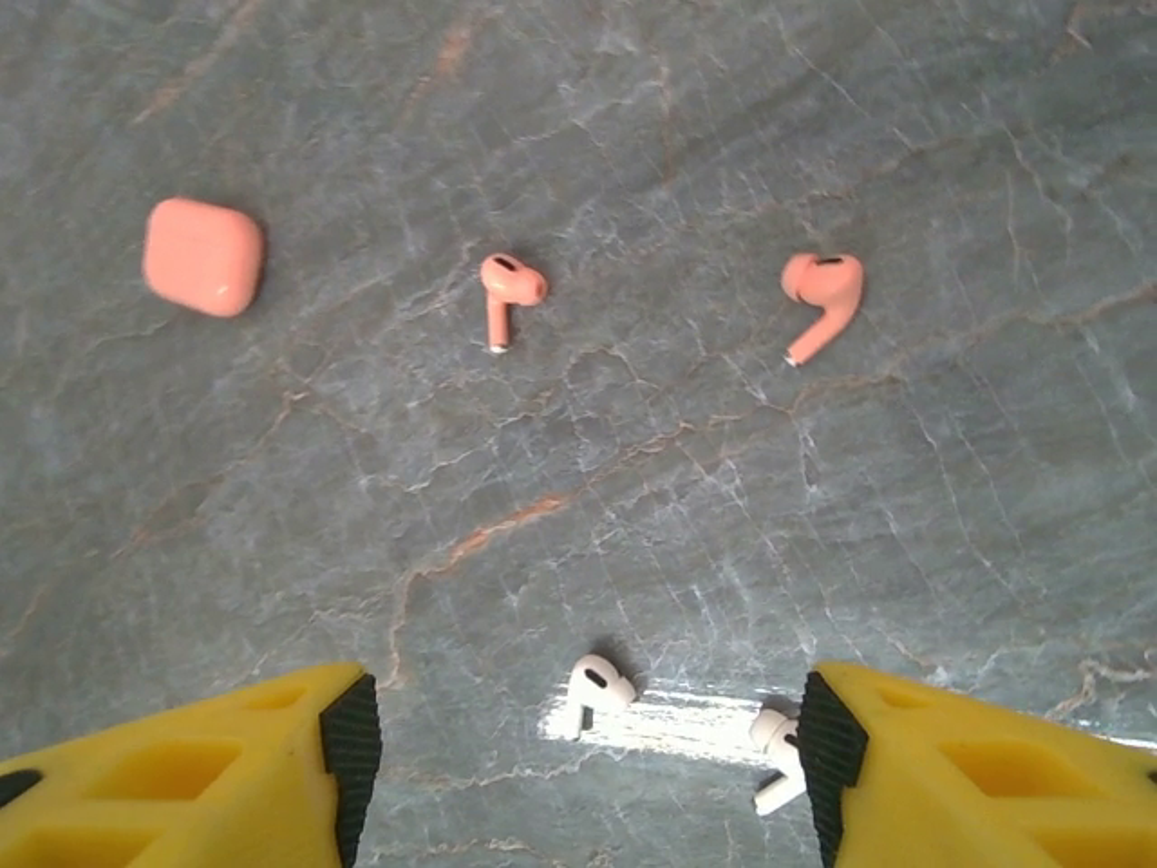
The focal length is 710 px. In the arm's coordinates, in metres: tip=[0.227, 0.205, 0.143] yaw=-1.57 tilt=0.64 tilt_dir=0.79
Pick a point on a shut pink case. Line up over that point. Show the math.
Shut pink case: at (203, 255)
Going straight down, the gripper lands at: (793, 540)
Offset right in the image ≈ -0.233 m
Offset up in the image ≈ 0.103 m
Image right, in the arm's axes = (cos(yaw), sin(yaw)) = (cos(-1.57), sin(-1.57)) = (0.001, -1.000)
Image up, in the arm's axes = (-sin(yaw), cos(yaw)) = (1.000, 0.001)
Move = offset right × image right + offset up × image up = -0.233 × (0.001, -1.000) + 0.103 × (1.000, 0.001) = (0.103, 0.233) m
New position = tip + move = (0.227, 0.205) + (0.103, 0.233) = (0.330, 0.438) m
Length of the move = √(0.103² + 0.233²) = 0.255 m
Already lined up (within 0.02 m)? 0.255 ≥ 0.02, so no
